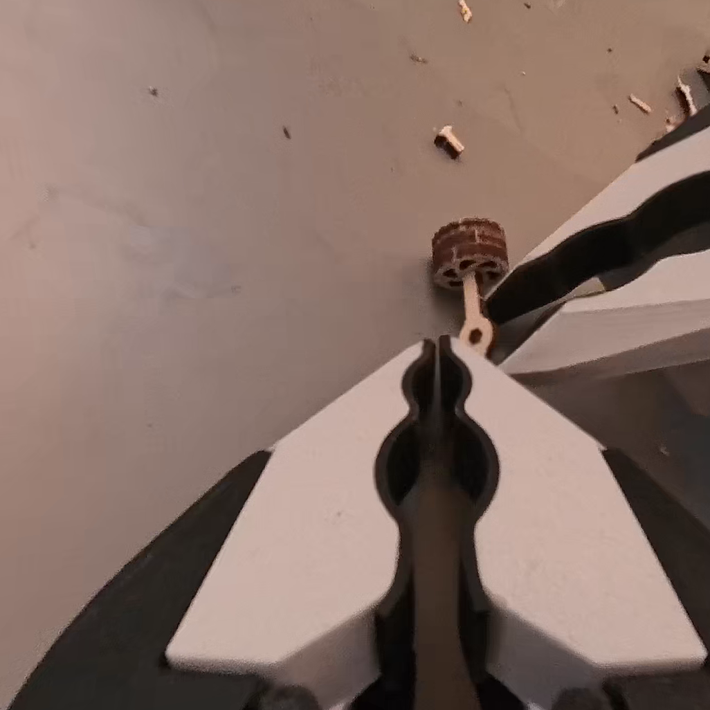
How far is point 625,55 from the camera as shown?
0.813 feet

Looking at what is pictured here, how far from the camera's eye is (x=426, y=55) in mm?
201

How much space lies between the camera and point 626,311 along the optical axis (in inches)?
4.78

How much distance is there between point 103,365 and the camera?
5.20 inches

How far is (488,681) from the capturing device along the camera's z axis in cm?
13.1

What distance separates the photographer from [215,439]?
0.134 metres

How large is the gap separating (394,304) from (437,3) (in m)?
0.125

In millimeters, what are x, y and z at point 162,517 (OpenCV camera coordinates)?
(-40, 36, 124)

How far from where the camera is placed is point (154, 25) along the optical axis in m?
0.168

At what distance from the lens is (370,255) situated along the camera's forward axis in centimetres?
16.5

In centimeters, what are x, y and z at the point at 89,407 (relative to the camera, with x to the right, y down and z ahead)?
(-5.5, 1.2, 12.8)

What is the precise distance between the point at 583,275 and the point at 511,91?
9.4 centimetres

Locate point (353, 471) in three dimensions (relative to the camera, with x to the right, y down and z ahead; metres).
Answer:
(0.000, 0.019, 0.090)

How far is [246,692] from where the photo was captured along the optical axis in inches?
2.35
